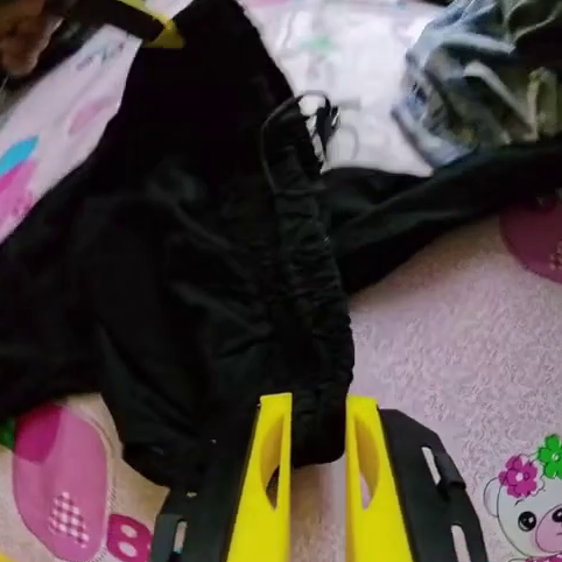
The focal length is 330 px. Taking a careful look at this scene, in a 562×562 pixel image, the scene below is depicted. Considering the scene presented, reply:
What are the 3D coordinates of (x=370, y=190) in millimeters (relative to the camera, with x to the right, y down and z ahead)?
(55, -60, 208)

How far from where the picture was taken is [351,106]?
26.6 cm

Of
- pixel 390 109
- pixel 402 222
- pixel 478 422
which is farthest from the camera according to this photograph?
pixel 390 109

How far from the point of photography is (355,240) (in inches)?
7.38

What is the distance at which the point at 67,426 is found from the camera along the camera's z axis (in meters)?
0.183

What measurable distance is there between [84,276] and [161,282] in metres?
0.065

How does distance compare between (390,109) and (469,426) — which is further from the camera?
(390,109)

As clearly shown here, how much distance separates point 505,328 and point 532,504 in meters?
0.105

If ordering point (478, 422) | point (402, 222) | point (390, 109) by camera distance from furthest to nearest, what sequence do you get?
1. point (390, 109)
2. point (402, 222)
3. point (478, 422)

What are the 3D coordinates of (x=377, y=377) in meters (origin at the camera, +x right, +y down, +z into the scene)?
(0.052, 0.050, 0.166)

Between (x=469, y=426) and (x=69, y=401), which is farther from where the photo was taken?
(x=69, y=401)

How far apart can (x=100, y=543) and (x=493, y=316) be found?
0.286 m

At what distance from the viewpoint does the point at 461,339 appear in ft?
0.550

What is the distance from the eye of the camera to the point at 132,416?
0.158 metres

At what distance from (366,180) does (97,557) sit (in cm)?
30.0

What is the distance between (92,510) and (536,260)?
336 mm

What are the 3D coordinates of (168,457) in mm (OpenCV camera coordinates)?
(-61, 87, 147)

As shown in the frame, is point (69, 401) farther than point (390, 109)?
No

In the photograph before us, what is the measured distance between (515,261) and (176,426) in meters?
0.231

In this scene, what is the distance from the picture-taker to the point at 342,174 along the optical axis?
0.216m

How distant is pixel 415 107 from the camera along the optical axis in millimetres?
237

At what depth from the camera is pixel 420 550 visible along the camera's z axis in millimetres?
47

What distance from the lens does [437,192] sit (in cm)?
19.0
